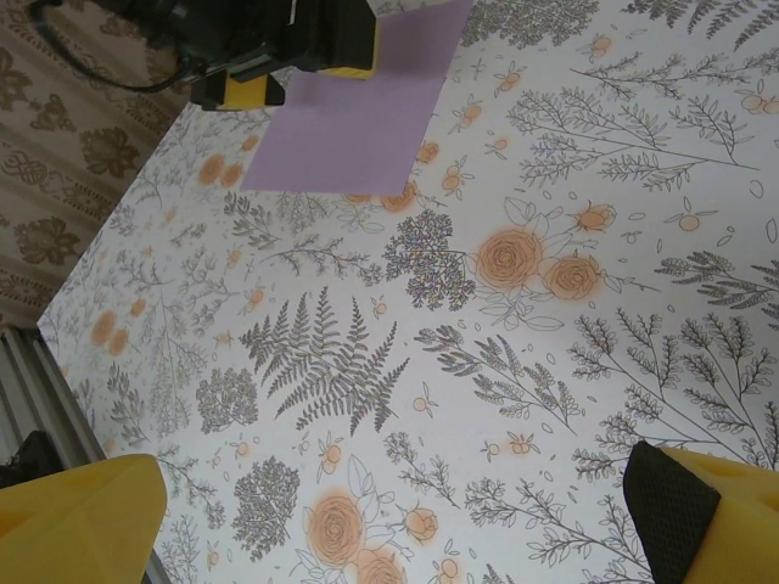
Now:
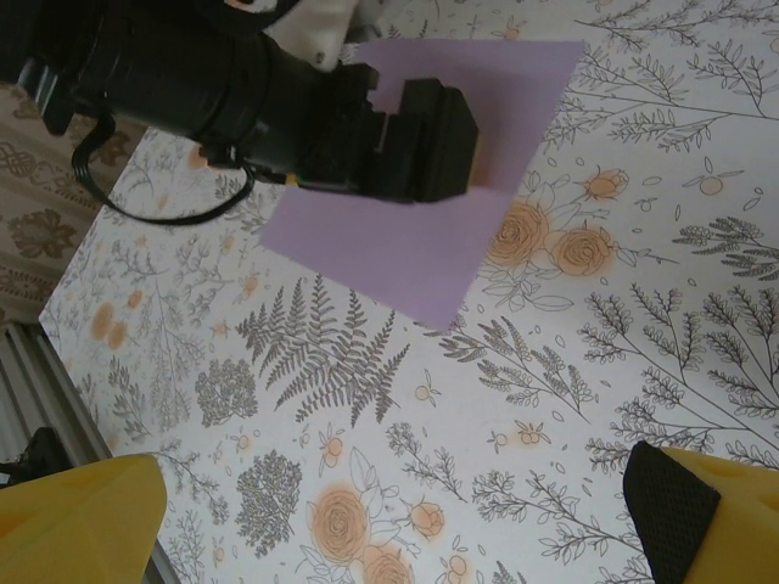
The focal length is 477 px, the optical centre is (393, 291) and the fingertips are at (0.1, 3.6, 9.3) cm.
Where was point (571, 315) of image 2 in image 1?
[561, 335]
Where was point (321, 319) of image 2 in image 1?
[325, 332]
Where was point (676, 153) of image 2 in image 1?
[658, 193]
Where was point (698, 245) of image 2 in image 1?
[677, 275]
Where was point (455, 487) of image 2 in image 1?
[449, 493]
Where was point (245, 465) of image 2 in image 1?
[243, 471]
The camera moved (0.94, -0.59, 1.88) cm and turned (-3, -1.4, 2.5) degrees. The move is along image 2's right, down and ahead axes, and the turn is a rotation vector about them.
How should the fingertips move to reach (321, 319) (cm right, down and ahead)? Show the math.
In image 1: (325, 332)
Lens distortion: small
Without the rotation = (325, 332) rotated by (3, 1.4, -2.5) degrees = (338, 309)
Disparity in x = 338 - 321 = 17 px
Pixels from centre = 338 - 393 = -55 px
Depth = (focal length * move right - pixels from centre * move ahead) / disparity = (477 * 0.94 - (-55) * 1.88) / 17 = (448.38 - (-103.4)) / 17 = 551.78 / 17 = 32.5 cm
Right of the camera = (x - centre x) * depth / focal length = (321 - 393) * 32.5 / 477 = -4.9 cm
Down from the camera = (y - centre y) * depth / focal length = (319 - 291) * 32.5 / 477 = 1.9 cm
From the fingertips = (right, down, depth) - fingertips = (-4.9, 1.9, 32.5) - (0.1, 3.6, 9.3) = (-5.0, -1.7, 23.2) cm
Between the fingers? no
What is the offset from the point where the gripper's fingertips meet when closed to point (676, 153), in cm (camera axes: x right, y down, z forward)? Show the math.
In image 1: (658, 193)
Lens distortion: small
Without the rotation = (658, 193) rotated by (3, 1.4, -2.5) degrees = (672, 153)
Disparity in x = 672 - 676 = -4 px, too small to triangulate
Depth ≈ 23.7 cm
Right of the camera ≈ 14.3 cm
Down from the camera ≈ -6.9 cm
From the fingertips = (right, down, depth) - fingertips = (14.3, -6.9, 23.7) - (0.1, 3.6, 9.3) = (14.2, -10.5, 14.4) cm
Between the fingers? no
